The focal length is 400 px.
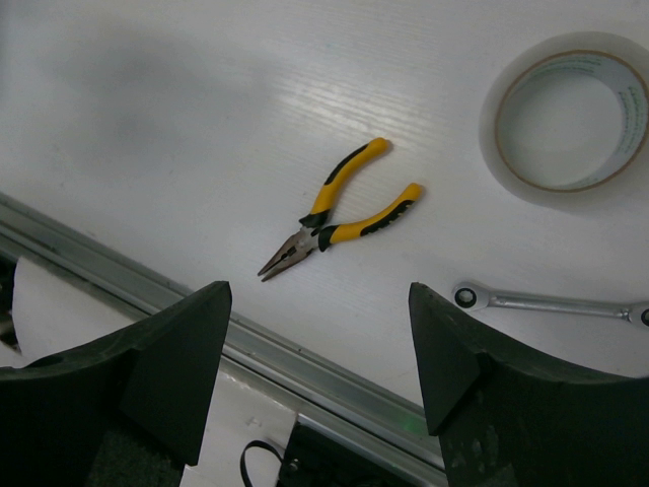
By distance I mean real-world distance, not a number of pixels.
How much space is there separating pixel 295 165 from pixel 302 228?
0.054 meters

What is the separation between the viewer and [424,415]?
0.339 meters

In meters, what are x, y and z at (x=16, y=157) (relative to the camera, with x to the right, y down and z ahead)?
(-0.379, -0.099, 0.470)

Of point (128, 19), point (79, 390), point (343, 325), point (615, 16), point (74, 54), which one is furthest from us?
point (74, 54)

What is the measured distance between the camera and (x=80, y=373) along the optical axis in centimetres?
6.5

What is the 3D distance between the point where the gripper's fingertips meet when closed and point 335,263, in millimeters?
194

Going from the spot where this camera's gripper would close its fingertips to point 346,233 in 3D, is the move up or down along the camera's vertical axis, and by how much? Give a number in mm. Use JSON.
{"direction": "up", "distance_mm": 25}

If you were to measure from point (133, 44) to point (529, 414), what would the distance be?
0.446 metres

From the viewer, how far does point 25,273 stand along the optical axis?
0.492 m

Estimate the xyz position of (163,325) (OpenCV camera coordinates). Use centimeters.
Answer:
(-4.2, 2.1, 9.9)

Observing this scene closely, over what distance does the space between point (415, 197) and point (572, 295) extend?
131 millimetres

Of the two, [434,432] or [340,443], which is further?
[340,443]

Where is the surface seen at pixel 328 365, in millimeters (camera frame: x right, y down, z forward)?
(-5, 115, 365)

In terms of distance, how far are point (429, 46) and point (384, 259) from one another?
16.3cm

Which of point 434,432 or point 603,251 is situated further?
point 603,251

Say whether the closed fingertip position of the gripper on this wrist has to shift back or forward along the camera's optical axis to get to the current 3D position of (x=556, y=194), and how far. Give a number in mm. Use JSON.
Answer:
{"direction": "forward", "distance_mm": 86}

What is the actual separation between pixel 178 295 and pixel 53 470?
0.373 meters

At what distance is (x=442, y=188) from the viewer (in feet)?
0.984

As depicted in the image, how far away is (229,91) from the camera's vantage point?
0.351 m

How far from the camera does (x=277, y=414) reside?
388 millimetres

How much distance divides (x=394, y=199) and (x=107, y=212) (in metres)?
0.316

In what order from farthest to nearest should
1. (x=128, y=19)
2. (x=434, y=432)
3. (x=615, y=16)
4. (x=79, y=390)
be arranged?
(x=128, y=19), (x=615, y=16), (x=434, y=432), (x=79, y=390)

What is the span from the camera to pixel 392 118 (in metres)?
0.304

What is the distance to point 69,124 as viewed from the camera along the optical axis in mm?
429

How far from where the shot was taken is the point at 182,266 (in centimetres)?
40.6

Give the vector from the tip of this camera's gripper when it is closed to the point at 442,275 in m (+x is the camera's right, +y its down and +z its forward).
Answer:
(0.091, 0.008, 0.162)

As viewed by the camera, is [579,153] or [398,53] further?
[398,53]
